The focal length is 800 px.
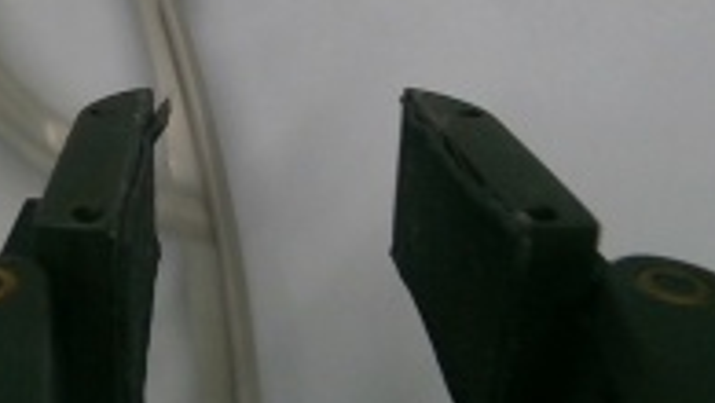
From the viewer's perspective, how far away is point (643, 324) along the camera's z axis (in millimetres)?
73

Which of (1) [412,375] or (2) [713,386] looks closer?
(2) [713,386]

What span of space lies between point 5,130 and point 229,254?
4.5 centimetres

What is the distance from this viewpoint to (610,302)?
0.08 metres

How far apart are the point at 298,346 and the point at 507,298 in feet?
0.21

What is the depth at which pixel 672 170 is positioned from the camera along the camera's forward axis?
157mm

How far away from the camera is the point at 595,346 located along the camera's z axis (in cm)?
7.5

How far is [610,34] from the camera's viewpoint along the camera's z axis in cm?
16.1

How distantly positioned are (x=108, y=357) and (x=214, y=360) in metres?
0.05

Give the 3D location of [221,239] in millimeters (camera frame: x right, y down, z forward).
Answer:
(-23, 6, 133)

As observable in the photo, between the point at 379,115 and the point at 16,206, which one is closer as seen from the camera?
the point at 16,206

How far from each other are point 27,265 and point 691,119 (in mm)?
129

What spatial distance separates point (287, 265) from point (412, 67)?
44mm

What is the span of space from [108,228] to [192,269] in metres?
0.05

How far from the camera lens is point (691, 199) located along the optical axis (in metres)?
0.16

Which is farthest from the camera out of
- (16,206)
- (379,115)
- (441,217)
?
(379,115)

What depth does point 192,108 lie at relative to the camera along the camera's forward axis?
0.453 feet

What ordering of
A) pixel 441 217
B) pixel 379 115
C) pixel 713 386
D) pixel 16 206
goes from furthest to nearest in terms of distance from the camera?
pixel 379 115
pixel 16 206
pixel 441 217
pixel 713 386

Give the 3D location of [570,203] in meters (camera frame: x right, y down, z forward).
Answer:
(0.019, 0.000, 0.079)

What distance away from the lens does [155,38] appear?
0.14 meters

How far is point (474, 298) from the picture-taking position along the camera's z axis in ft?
0.28

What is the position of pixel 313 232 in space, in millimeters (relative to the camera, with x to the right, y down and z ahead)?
(-8, 5, 142)

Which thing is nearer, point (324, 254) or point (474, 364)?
point (474, 364)
